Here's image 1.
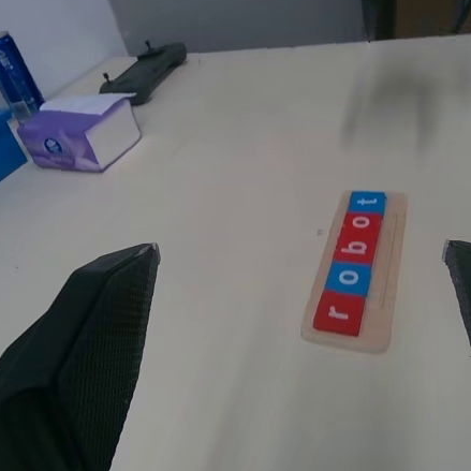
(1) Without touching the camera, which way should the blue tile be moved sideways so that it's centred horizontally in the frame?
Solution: Left.
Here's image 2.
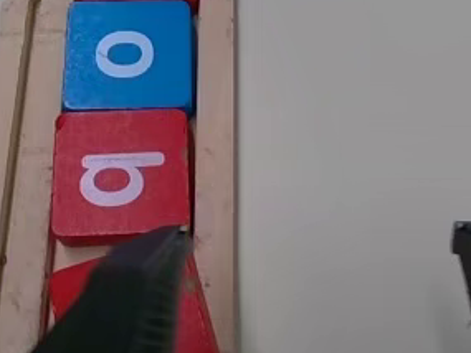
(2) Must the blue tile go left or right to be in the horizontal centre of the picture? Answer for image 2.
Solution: Right.
